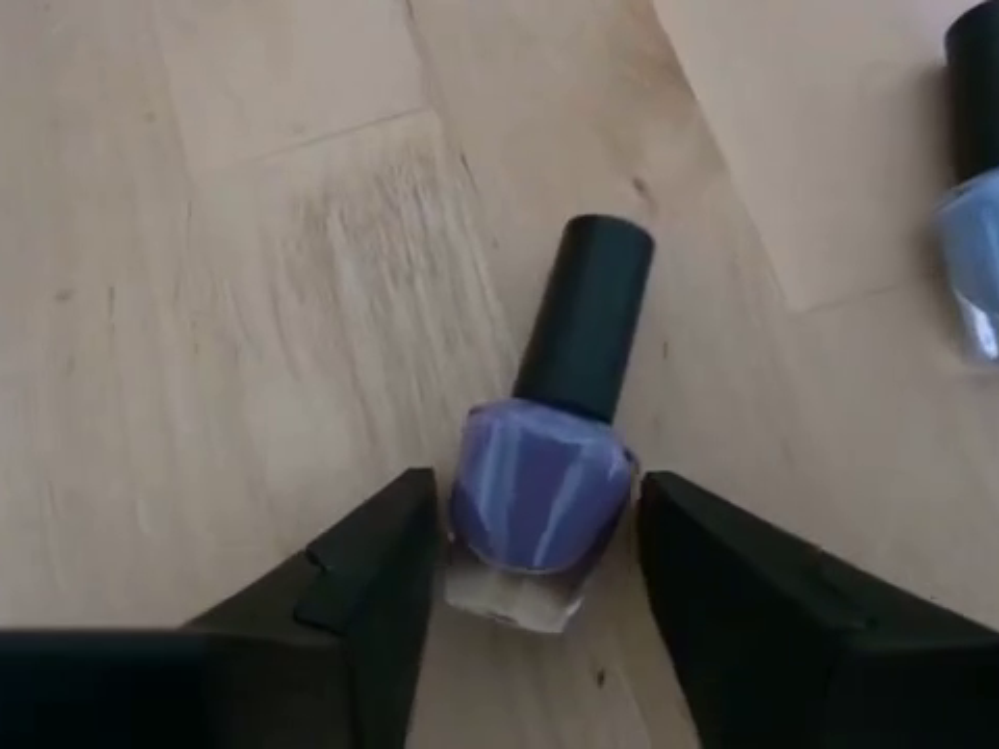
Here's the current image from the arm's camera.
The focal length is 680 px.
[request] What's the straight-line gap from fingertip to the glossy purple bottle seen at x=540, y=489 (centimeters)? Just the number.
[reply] 2.3
